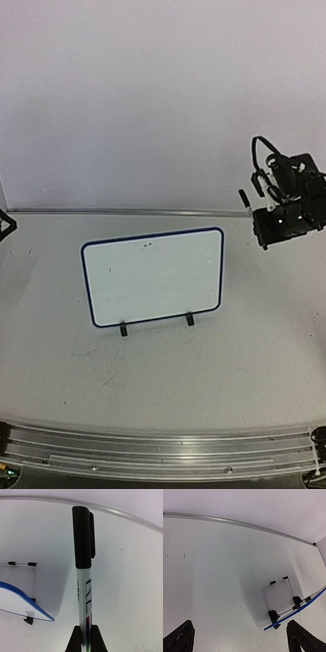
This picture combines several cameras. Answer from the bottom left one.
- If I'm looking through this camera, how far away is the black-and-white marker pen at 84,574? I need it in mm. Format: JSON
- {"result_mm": 75}
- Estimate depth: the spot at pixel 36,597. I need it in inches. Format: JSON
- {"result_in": 12}
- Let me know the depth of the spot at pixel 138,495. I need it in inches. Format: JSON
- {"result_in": 13}
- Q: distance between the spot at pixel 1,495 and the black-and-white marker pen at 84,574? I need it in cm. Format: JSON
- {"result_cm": 75}
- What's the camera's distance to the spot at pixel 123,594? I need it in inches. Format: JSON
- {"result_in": 12}
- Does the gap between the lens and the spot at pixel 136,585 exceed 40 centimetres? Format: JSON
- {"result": false}
